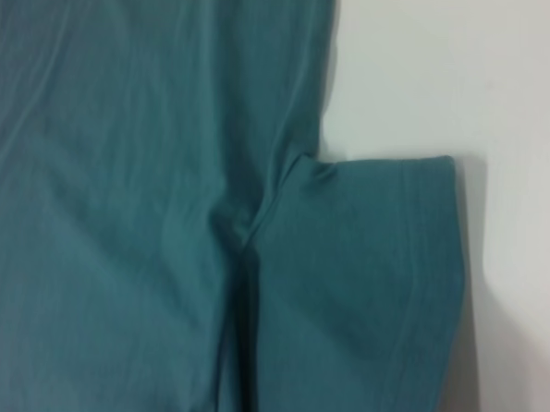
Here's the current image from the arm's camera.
Compare the depth of point (41, 87) and point (415, 314). Which is farther?
Point (41, 87).
So how far away from us is point (343, 345) in this picture? Roughly is fine.
Approximately 242 mm.
Say the depth of point (338, 86). Roughly is fine.
Approximately 285 mm.
Tell which is farther away: point (323, 103) or point (177, 57).
Point (177, 57).
how far away is point (58, 334) from the camera in this shot
Roughly is fine.
Approximately 355 mm.
If you stretched a string from point (41, 87) straight to point (323, 103), how long would it be? Roughly is fine.
Approximately 273 mm.
